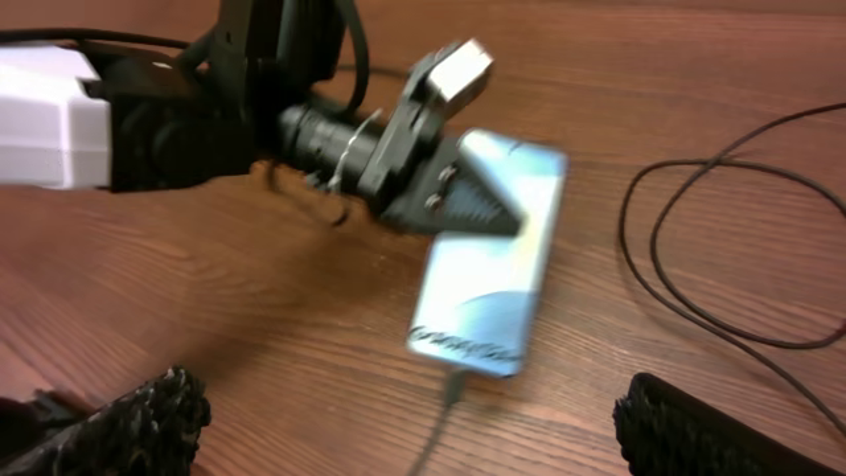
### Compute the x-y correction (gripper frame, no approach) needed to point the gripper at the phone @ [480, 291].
Right by 0.040 m, down by 0.083 m.

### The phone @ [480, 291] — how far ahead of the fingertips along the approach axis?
~0.176 m.

